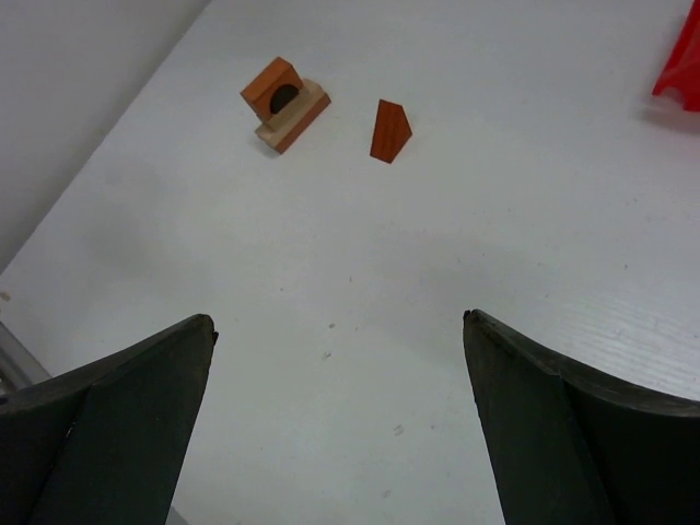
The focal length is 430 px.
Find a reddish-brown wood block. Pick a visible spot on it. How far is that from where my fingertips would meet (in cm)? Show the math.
Where the fingertips would meet: pixel (337, 321), depth ≈ 14.9 cm
Reddish-brown wood block: pixel (392, 131), depth ≈ 43.1 cm
Forward = object depth - fingertip depth = 43.1 - 14.9 = 28.2 cm
Right of the fingertips ≈ 4.5 cm
Down from the fingertips ≈ -15.3 cm
Distance = sqrt(forward^2 + right^2 + down^2) = sqrt(28.2^2 + 4.5^2 + (-15.3)^2) = 32.4 cm
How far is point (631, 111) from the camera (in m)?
0.370
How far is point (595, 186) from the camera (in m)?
0.355
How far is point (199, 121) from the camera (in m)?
0.599
